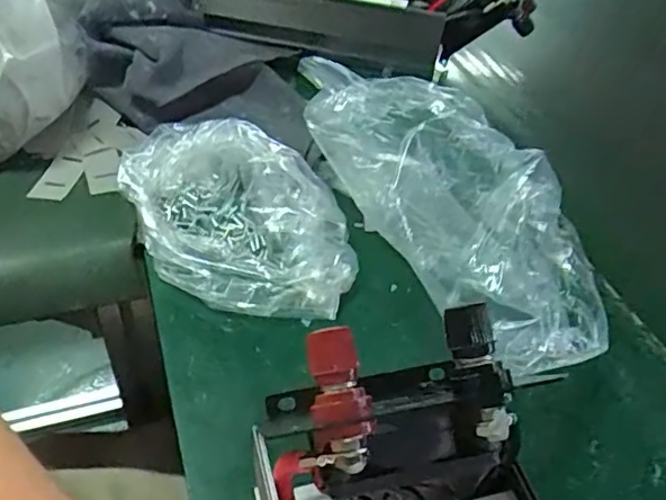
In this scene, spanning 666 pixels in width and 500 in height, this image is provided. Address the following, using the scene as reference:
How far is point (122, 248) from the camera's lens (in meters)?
0.409

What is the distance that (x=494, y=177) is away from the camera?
40.0cm

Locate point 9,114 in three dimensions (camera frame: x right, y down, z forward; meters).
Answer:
(-0.221, -0.093, 0.432)

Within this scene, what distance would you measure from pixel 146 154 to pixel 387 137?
17.7 cm

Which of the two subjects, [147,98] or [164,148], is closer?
[164,148]

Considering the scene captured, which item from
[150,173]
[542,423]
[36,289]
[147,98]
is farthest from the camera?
[147,98]

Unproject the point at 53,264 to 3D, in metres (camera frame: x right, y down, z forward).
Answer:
(-0.176, 0.009, 0.397)

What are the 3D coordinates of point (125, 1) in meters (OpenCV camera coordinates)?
(-0.175, -0.209, 0.533)

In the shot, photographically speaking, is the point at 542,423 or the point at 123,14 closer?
the point at 542,423

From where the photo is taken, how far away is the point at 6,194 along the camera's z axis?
435 mm

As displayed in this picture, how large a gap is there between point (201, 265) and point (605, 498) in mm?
253

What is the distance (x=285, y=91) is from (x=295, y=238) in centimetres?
18.4

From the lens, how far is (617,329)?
0.395m

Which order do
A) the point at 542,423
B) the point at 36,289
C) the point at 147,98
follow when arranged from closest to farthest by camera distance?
the point at 542,423 < the point at 36,289 < the point at 147,98

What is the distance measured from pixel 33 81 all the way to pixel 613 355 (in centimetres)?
43.0

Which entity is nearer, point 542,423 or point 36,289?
point 542,423

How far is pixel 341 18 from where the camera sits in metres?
0.592

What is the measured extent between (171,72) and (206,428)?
30.1 centimetres

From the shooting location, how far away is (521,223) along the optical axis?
1.278 ft

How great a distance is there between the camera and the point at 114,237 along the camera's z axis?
0.413 m

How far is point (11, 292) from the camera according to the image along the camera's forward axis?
0.382 m

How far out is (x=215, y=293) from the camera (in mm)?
380
